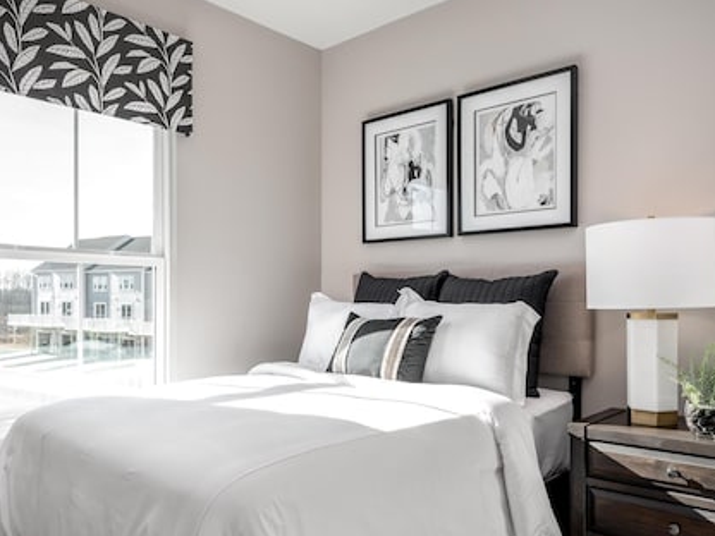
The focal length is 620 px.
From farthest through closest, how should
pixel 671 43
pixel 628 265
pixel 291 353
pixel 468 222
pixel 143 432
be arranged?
pixel 291 353 > pixel 468 222 > pixel 671 43 > pixel 628 265 > pixel 143 432

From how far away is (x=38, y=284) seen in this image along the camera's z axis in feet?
9.10

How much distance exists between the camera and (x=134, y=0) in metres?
3.09

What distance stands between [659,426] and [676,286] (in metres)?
0.49

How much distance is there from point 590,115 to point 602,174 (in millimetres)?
274

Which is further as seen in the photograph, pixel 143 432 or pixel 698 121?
pixel 698 121

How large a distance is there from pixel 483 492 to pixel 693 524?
655mm

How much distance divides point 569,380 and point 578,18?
164 centimetres

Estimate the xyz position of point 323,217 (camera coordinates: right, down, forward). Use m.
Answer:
(-0.21, -0.32, 4.00)

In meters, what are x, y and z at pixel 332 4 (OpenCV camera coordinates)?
(-0.13, -1.43, 3.42)

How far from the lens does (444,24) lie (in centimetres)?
336

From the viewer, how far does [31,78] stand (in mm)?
2667

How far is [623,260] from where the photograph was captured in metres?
2.12

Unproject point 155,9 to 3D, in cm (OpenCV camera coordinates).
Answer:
(-101, -129, 318)

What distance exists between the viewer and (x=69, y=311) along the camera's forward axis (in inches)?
113

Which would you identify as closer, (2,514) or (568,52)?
(2,514)

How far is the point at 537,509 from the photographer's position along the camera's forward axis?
198cm

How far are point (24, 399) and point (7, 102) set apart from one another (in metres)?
1.28

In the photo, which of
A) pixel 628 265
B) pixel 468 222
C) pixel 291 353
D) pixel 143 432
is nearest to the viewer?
pixel 143 432

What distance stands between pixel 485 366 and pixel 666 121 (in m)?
1.26

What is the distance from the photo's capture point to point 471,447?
6.24ft

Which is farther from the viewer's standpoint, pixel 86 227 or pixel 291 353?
pixel 291 353

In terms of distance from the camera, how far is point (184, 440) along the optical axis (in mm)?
1609
